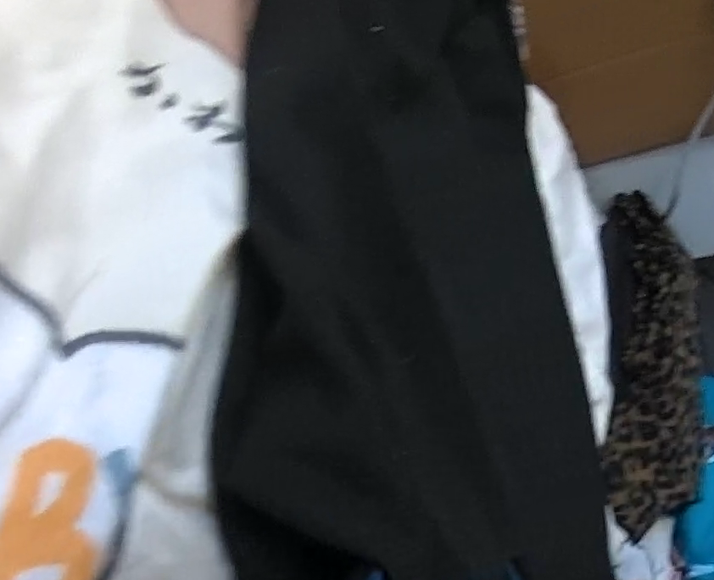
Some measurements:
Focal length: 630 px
Query: Please tell me the depth of point (0,526) as seen from the camera. A rough figure will do.
Result: approximately 13 centimetres
Query: What is the distance between the camera and point (179,167)? A rough figure will do.
Result: approximately 21 centimetres
Query: Estimate depth: point (498,310). A rough figure will do.
Result: approximately 37 centimetres
Query: As seen in the photo, which lies farther from the camera: point (460,17) or point (37,249)?
Result: point (460,17)
Query: How much deeper does point (567,2) sit in the image than point (399,264)? A rough figure will do.
Result: approximately 19 centimetres
